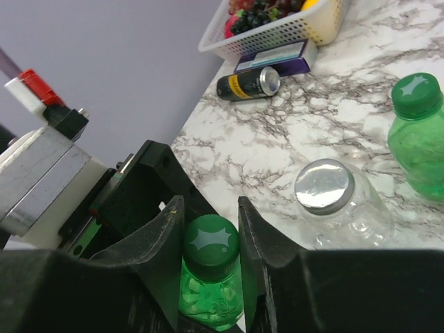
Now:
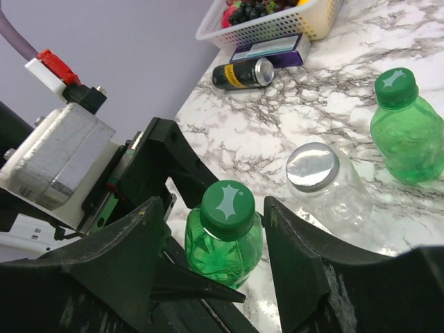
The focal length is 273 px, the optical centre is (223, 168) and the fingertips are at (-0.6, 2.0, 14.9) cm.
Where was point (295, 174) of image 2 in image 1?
[305, 195]
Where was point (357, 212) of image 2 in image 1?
[377, 231]
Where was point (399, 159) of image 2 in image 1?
[422, 172]
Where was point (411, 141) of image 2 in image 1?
[436, 154]
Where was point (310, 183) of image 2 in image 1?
[322, 205]
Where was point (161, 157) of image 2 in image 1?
[152, 181]
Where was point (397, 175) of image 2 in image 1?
[420, 190]
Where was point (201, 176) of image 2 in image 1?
[194, 204]
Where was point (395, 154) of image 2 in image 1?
[417, 166]
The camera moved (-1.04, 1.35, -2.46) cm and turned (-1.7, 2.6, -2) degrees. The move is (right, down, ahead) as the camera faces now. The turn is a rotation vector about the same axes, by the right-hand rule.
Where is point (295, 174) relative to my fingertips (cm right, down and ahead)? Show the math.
Match in image 1: (305, 195)
Lens distortion: small
Without the rotation = (305, 195) rotated by (1.7, -2.6, 2) degrees = (291, 189)
Parallax in y = 189 - 174 = 15 px
Pixels from centre = 189 - 168 = 21 px
Depth = (focal length * move down - pixels from centre * move ahead) / parallax = (273 * 1.35 - 21 * (-2.46)) / 15 = (368.55 - (-51.66)) / 15 = 420.21 / 15 = 28.0 cm
Right of the camera = (x - centre x) * depth / focal length = (295 - 223) * 28.0 / 273 = 7.4 cm
Down from the camera = (y - centre y) * depth / focal length = (174 - 168) * 28.0 / 273 = 0.6 cm
Offset = (right, down, depth) - fingertips = (7.4, 0.6, 28.0) - (-0.6, 2.0, 14.9) = (8.0, -1.4, 13.1) cm
Would the fingertips close on that exact spot? no
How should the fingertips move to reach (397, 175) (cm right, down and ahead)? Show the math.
Match in image 1: (420, 190)
Lens distortion: small
Without the rotation = (420, 190) rotated by (1.7, -2.6, 2) degrees = (401, 188)
Parallax in y = 188 - 175 = 13 px
Pixels from centre = 188 - 168 = 20 px
Depth = (focal length * move down - pixels from centre * move ahead) / parallax = (273 * 1.35 - 20 * (-2.46)) / 13 = (368.55 - (-49.2)) / 13 = 417.75 / 13 = 32.1 cm
Right of the camera: about 20.6 cm
Down from the camera: about 0.9 cm
Offset = (right, down, depth) - fingertips = (20.6, 0.9, 32.1) - (-0.6, 2.0, 14.9) = (21.2, -1.1, 17.2) cm
Would the fingertips close on that exact spot? no
